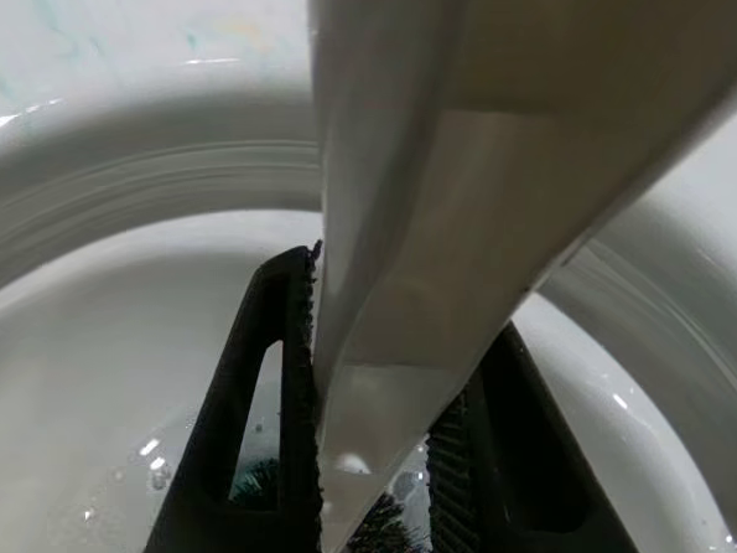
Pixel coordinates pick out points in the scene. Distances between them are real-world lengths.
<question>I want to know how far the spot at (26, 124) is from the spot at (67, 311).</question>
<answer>7.6 cm</answer>
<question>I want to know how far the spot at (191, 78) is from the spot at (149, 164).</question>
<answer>2.8 cm</answer>
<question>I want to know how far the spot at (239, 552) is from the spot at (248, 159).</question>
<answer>14.8 cm</answer>
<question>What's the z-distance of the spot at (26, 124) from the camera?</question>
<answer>17.1 cm</answer>
